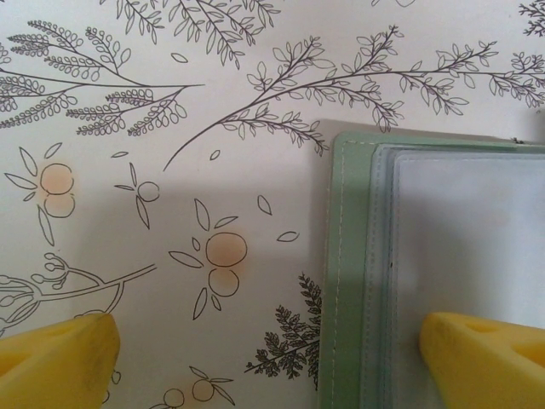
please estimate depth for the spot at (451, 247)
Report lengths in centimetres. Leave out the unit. 9.6
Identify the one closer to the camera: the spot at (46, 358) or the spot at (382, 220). spot at (46, 358)
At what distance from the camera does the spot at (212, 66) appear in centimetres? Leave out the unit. 10.7
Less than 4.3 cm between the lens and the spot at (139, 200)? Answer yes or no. No
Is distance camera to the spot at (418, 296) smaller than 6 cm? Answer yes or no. No
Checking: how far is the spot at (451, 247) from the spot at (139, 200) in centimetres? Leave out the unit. 9.5
